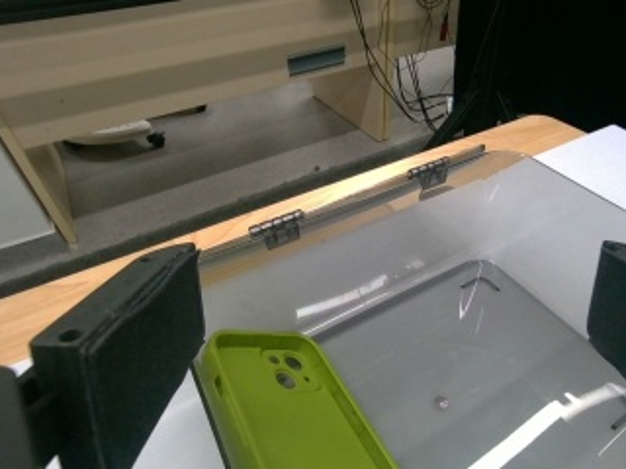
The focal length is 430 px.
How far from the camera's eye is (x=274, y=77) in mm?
1367

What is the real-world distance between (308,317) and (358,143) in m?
1.549

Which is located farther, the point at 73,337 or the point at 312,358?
the point at 312,358

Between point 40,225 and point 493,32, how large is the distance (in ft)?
4.796

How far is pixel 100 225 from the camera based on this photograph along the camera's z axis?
4.819 ft

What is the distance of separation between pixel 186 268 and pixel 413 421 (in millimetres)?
201

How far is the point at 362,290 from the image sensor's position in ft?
1.000

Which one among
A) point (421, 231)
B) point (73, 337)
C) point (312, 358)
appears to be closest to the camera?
point (73, 337)

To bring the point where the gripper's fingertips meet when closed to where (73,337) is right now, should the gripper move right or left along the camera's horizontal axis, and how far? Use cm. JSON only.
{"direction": "left", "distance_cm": 5.3}

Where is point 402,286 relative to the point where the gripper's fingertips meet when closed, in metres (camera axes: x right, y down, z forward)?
(0.048, 0.032, 0.204)

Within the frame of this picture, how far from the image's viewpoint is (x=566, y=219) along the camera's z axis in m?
0.251

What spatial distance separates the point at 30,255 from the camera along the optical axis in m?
1.378

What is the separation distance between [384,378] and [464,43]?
1.357m

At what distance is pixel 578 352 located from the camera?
25.9 cm

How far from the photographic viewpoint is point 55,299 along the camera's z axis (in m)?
0.364

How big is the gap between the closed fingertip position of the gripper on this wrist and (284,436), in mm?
133

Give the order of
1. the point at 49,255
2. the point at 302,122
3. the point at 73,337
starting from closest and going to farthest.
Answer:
the point at 73,337, the point at 49,255, the point at 302,122

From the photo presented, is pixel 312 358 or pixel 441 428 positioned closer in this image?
pixel 441 428

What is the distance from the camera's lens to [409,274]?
0.322 meters

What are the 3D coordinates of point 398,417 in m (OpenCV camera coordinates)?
(0.050, 0.106, 0.242)

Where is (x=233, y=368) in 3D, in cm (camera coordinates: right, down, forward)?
(-4.1, 7.0, 22.5)

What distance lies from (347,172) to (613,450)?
1429 mm

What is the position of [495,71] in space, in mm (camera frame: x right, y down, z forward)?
(581, -519, 1295)

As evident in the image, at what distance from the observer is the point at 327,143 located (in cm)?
177.9

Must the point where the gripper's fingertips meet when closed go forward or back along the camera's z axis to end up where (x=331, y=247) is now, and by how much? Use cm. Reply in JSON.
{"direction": "forward", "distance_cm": 14.5}

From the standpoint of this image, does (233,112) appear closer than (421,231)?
No

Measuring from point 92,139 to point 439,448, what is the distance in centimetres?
182.7
